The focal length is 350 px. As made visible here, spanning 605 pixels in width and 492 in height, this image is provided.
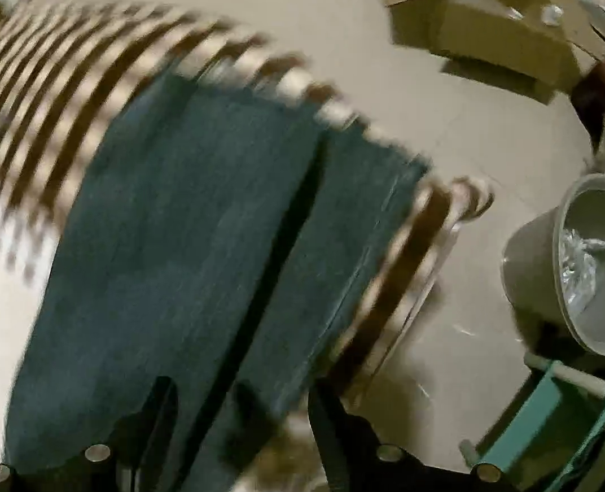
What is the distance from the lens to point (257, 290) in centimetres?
13.2

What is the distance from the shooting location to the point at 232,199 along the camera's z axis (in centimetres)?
13.9

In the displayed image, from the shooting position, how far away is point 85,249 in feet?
0.48

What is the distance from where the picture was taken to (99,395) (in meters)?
0.13

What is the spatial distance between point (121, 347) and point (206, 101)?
4.69 inches

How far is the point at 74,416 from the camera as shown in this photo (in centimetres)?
13.2

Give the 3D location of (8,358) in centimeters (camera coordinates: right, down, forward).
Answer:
(-19.9, 7.2, 16.6)

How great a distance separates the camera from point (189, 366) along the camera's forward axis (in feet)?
0.43

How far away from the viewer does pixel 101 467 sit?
0.185 ft

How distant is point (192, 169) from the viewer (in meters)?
0.14

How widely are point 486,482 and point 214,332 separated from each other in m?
0.11

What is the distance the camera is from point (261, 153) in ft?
0.46

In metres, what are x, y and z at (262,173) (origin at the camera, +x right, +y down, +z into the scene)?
(-0.015, -0.029, 0.138)

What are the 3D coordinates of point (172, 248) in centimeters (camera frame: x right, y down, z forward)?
(-5.5, 0.0, 14.1)
